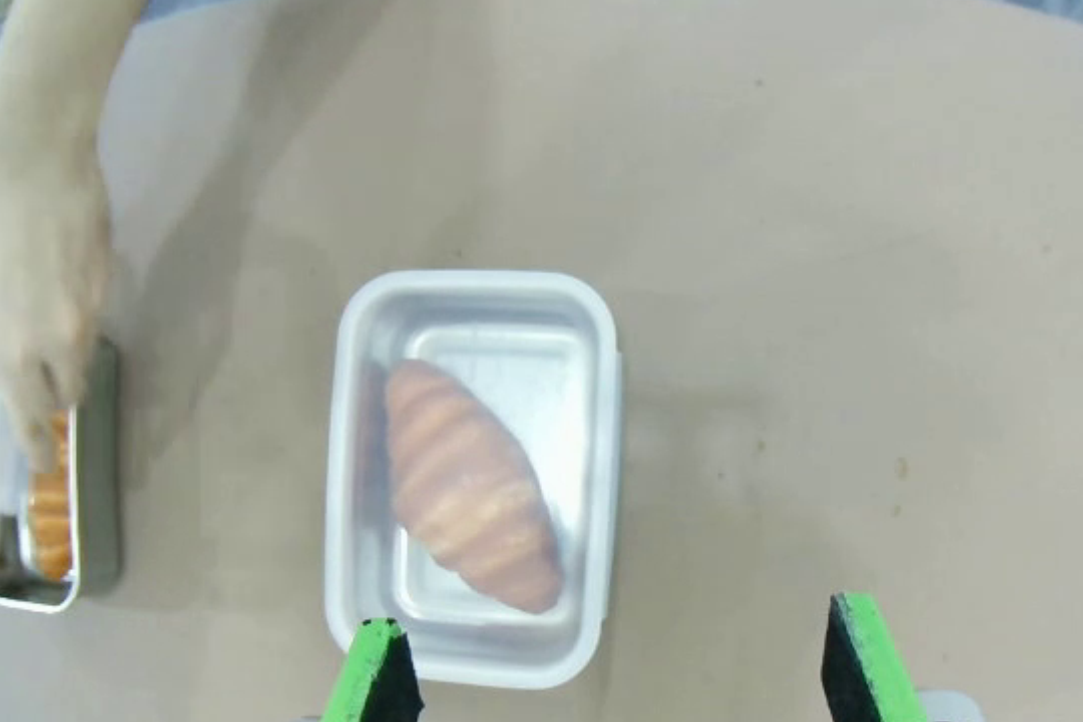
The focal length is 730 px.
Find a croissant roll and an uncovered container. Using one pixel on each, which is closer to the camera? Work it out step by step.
Croissant roll: at (466, 486), depth ≈ 34.7 cm
Uncovered container: at (522, 335), depth ≈ 38.5 cm
Depths: 34.7 < 38.5
Closer: croissant roll
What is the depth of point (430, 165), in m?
0.388
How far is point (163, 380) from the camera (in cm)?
39.8
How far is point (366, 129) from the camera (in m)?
0.390
